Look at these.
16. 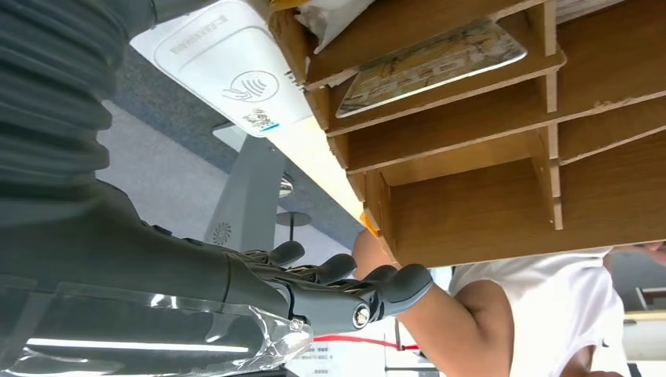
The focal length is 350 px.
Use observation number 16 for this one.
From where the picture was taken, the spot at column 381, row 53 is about 16 centimeters away.
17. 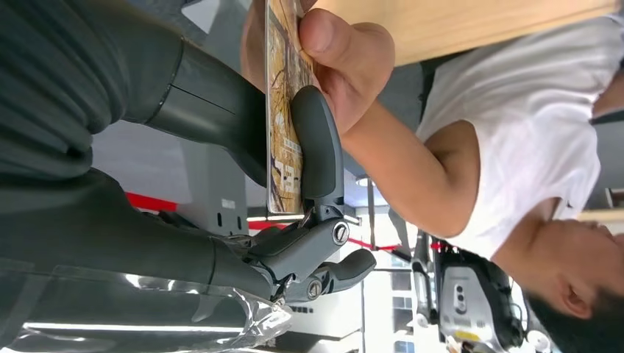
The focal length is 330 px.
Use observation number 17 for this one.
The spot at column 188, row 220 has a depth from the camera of 127 centimeters.
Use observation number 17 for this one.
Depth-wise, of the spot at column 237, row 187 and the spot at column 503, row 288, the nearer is the spot at column 237, row 187.
